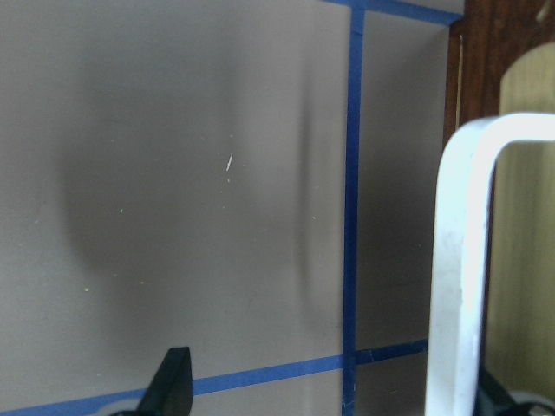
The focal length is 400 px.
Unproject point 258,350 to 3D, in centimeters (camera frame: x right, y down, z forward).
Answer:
(-1.3, 9.1, 25.8)

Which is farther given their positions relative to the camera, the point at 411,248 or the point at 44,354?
the point at 411,248

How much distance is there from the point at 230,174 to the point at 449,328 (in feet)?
0.497

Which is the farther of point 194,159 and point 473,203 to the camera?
point 194,159

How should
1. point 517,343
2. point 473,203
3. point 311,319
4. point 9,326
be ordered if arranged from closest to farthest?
point 473,203 < point 517,343 < point 9,326 < point 311,319

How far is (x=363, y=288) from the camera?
0.932ft

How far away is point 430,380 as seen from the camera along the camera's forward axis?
0.141 m

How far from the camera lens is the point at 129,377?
0.230 meters

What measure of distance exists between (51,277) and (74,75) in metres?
0.106

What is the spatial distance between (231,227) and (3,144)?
0.125m

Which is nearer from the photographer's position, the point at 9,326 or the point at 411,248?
the point at 9,326

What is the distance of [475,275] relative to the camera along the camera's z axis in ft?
0.431

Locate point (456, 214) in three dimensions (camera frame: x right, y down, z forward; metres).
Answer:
(0.059, 0.002, 0.134)

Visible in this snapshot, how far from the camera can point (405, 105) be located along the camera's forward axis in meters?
0.284

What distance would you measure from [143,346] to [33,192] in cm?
10.3

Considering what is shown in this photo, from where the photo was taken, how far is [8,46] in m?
0.195

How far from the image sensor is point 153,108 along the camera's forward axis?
0.730 feet

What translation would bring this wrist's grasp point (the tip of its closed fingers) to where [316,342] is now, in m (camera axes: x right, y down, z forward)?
(0.013, 0.033, 0.113)

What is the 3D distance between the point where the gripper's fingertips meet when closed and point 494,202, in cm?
9.7

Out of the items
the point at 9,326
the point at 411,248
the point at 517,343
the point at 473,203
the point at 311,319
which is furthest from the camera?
the point at 411,248

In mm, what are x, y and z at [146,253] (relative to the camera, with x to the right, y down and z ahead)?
(-76, 25, 228)

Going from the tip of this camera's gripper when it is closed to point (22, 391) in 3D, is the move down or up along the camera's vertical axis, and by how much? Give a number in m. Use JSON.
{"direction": "down", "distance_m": 0.038}

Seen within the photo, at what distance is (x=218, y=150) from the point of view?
23.8cm

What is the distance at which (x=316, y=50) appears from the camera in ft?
0.839

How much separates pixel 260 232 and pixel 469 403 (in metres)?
0.155

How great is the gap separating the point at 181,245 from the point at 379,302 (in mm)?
148

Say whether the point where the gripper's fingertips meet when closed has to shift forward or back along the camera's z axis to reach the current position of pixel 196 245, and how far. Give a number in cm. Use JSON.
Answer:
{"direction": "forward", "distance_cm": 7.8}
